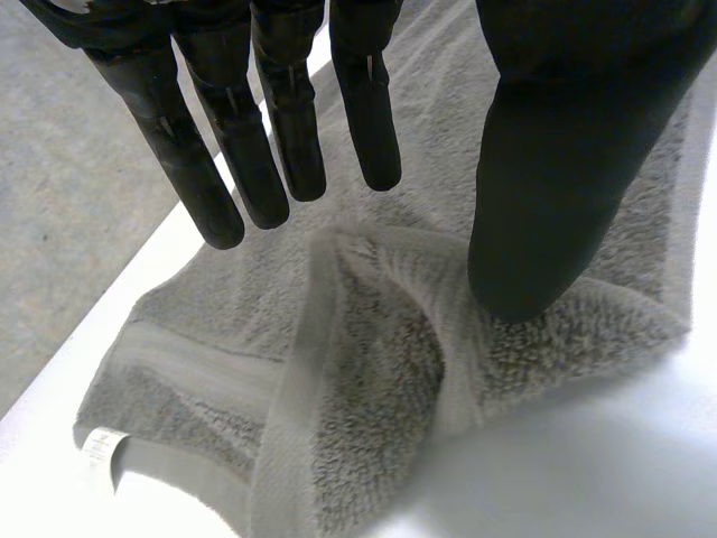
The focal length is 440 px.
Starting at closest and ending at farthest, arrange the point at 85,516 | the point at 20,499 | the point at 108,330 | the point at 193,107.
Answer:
the point at 85,516
the point at 20,499
the point at 108,330
the point at 193,107

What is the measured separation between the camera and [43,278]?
57.5cm

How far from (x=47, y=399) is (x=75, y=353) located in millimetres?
60

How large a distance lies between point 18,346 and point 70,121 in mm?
302

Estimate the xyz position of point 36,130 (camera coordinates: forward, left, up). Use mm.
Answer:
(554, 411, 181)

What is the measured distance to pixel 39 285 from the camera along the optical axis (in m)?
0.57

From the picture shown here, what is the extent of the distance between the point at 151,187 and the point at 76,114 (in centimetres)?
12.8

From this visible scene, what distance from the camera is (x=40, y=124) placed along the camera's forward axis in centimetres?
55.7

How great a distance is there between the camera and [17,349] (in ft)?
1.85

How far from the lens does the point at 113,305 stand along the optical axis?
0.58m

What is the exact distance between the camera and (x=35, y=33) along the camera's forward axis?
545 millimetres

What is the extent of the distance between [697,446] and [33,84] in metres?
0.73

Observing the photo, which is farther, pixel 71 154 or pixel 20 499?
pixel 71 154

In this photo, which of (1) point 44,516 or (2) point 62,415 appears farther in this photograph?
(2) point 62,415

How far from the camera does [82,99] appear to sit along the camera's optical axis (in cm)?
58.1

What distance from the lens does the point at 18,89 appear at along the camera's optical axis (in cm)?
54.0

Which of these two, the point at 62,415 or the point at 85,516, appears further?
the point at 62,415

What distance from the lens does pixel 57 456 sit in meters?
0.43

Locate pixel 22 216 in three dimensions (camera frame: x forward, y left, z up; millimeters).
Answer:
(555, 429, 71)

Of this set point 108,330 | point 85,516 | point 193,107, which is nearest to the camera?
point 85,516

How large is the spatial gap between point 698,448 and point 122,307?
58.3 cm

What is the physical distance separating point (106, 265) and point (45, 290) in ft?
0.26

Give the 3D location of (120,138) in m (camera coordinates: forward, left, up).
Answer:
(0.614, 0.336, 0.189)
